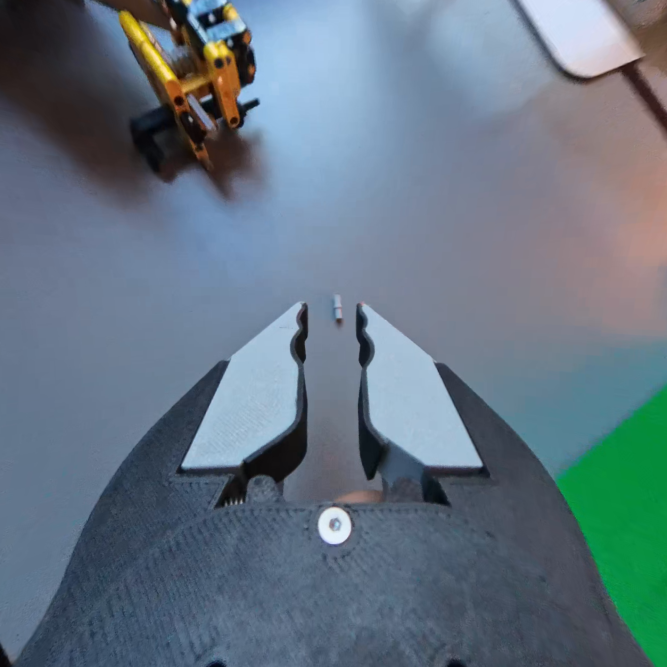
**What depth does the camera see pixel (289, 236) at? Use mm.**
~192 millimeters

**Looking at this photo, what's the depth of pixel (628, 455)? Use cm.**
~17.5 centimeters

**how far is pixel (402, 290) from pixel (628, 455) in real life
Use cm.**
~17.4 centimeters

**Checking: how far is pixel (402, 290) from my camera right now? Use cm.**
~19.7 centimeters

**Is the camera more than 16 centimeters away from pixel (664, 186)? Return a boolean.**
True

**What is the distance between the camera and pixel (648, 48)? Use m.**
~0.180 meters

